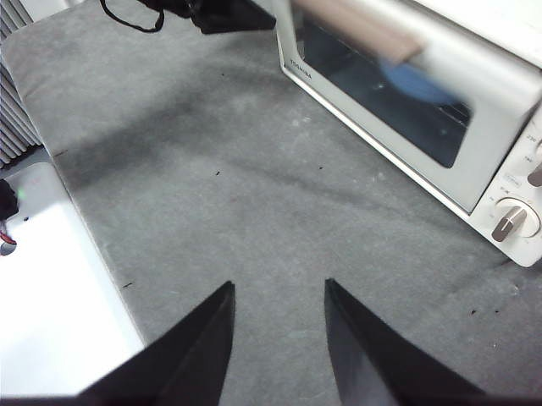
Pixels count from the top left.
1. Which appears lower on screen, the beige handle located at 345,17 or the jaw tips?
The jaw tips.
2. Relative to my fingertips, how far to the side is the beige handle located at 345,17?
Right 2.2 in.
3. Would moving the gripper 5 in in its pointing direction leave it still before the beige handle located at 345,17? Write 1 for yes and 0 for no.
1
